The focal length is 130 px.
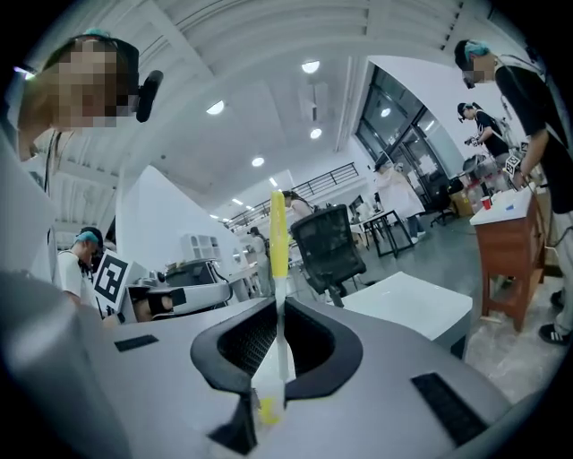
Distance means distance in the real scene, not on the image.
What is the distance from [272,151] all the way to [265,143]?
0.55 m

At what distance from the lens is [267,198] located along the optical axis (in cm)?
693.8

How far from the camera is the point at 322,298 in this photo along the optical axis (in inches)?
65.90

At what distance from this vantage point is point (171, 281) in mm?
1101

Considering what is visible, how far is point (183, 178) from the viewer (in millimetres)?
4835

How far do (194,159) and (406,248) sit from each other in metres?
6.87

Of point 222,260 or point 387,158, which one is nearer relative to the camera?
point 222,260

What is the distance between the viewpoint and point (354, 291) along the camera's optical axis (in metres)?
1.49

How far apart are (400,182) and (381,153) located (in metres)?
3.46

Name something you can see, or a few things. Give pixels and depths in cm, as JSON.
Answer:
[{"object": "brush", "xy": [279, 234], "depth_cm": 11.4}]

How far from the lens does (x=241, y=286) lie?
3.21 m

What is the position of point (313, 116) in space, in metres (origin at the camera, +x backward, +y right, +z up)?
(-3.978, 1.054, 4.113)

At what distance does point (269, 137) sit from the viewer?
4.98 m

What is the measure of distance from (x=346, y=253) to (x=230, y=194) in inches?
262.53

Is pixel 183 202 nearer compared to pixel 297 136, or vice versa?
pixel 183 202

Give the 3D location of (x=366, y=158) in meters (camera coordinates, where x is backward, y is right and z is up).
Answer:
(-4.953, 3.565, 3.127)

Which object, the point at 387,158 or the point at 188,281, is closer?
the point at 188,281

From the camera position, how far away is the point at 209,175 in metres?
5.38
